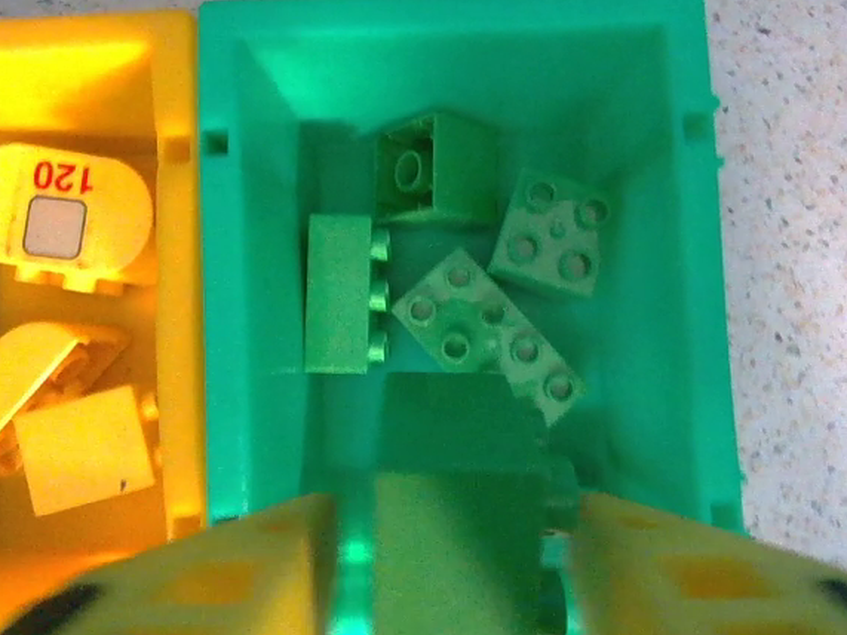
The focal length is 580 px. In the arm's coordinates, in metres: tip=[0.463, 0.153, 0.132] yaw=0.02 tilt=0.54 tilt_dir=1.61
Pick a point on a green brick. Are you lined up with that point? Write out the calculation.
Green brick: pixel (459, 546)
Where the gripper would land: (454, 522)
Gap right in the picture ≈ 0.001 m
Gap up in the picture ≈ 0.002 m
Picture right, in the arm's axes = (cos(yaw), sin(yaw)) = (cos(0.02), sin(0.02)) = (1.000, 0.020)
Picture up, in the arm's axes = (-sin(yaw), cos(yaw)) = (-0.020, 1.000)
Move = gap right * picture right + gap up * picture up = 0.001 * (1.000, 0.020) + 0.002 * (-0.020, 1.000) = (0.001, 0.002) m
New position = tip + move = (0.463, 0.153) + (0.001, 0.002) = (0.464, 0.155) m
Distance to move = sqrt(0.001^2 + 0.002^2) = 0.002 m
Lined up (within 0.02 m)? 0.002 < 0.02, so yes
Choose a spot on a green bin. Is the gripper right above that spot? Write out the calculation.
Green bin: pixel (244, 212)
Where the gripper would land: (454, 522)
Gap right in the picture ≈ -0.049 m
Gap up in the picture ≈ 0.061 m
Picture right, in the arm's axes = (cos(yaw), sin(yaw)) = (cos(0.02), sin(0.02)) = (1.000, 0.020)
Picture up, in the arm's axes = (-sin(yaw), cos(yaw)) = (-0.020, 1.000)
Move = gap right * picture right + gap up * picture up = -0.049 * (1.000, 0.020) + 0.061 * (-0.020, 1.000) = (-0.050, 0.060) m
New position = tip + move = (0.463, 0.153) + (-0.050, 0.060) = (0.413, 0.213) m
Distance to move = sqrt((-0.050)^2 + 0.060^2) = 0.078 m
Lined up (within 0.02 m)? 0.078 >= 0.02, so no
